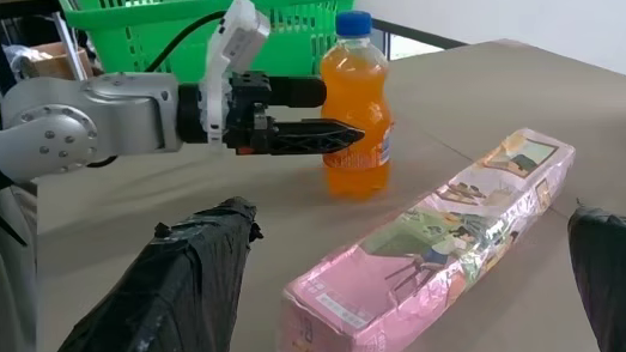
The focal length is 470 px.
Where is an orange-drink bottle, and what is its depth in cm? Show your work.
Location: (353, 67)
Opposite edges: (354, 12), (359, 197)
Span in pixels = sqrt((359 - 354)**2 + (197 - 12)**2) = 185 px
Real span ~ 14.7 cm
Depth = focal length * real span / span in pixels = 470 * 14.7 / 185 = 37.3 cm
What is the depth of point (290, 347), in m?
0.237
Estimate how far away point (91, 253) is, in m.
0.337
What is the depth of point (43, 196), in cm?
39.7
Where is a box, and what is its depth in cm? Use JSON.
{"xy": [377, 293], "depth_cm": 23.1}
